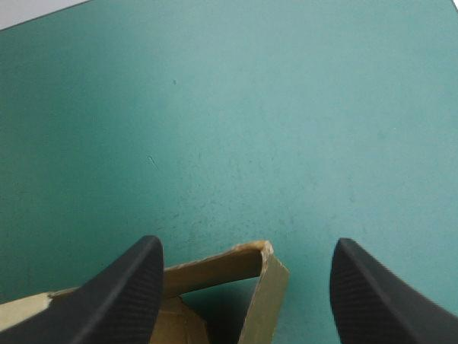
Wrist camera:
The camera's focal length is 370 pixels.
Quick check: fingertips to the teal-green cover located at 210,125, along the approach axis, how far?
11.1 in.
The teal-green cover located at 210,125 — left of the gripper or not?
Yes.
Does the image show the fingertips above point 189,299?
Yes.
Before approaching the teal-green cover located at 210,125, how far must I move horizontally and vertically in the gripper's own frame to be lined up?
Left by 1.4 in, down by 1.1 in.
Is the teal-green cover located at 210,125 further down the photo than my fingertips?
No.
